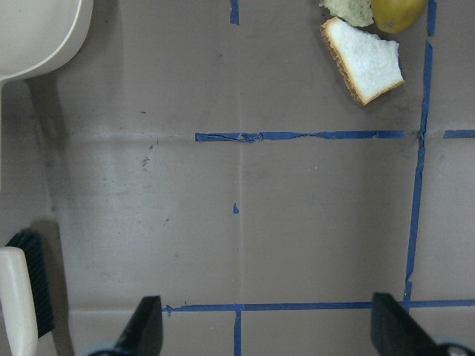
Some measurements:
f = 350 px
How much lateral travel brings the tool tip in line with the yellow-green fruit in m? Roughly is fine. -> Laterally, the yellow-green fruit lies away from the gripper tips by 0.15 m right.
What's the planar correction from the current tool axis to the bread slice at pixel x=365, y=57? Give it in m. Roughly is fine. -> To center the bread slice at pixel x=365, y=57 on the tool axis, the gripper moves 0.14 m right and 0.17 m up.
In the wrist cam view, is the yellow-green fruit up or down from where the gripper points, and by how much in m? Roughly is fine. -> In the gripper's frame, the yellow-green fruit sits relative to its pointing line, up or down, at 0.21 m up.
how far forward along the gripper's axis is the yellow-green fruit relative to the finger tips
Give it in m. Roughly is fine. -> In the pointing direction, the distance still to close between the jaws and the yellow-green fruit is 0.23 m.
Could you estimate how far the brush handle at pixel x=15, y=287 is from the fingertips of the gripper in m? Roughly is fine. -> Straight-line range from the fingertips to the brush handle at pixel x=15, y=287: 0.39 m.
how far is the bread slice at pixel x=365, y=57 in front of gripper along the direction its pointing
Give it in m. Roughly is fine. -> The axial distance from the jaws to the bread slice at pixel x=365, y=57 is 0.27 m.
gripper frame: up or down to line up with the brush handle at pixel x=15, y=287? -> In the end effector's frame, pointing straight at the brush handle at pixel x=15, y=287 requires the gripper to move down.
